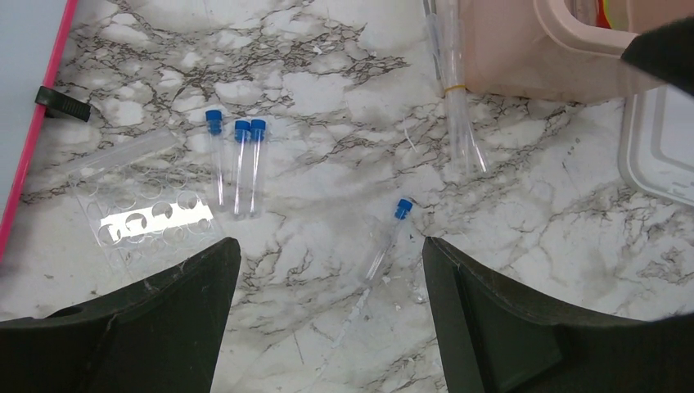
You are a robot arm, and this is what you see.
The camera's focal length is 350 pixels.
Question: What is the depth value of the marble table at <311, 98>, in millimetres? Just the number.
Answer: 325

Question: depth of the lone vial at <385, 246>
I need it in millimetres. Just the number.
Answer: 328

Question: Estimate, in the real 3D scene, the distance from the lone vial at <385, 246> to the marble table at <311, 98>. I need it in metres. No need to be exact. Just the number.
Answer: 0.15

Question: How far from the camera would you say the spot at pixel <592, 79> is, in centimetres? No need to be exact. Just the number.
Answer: 30

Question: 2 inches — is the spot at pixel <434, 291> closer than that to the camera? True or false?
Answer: False.

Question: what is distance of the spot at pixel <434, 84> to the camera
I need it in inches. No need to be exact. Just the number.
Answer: 14

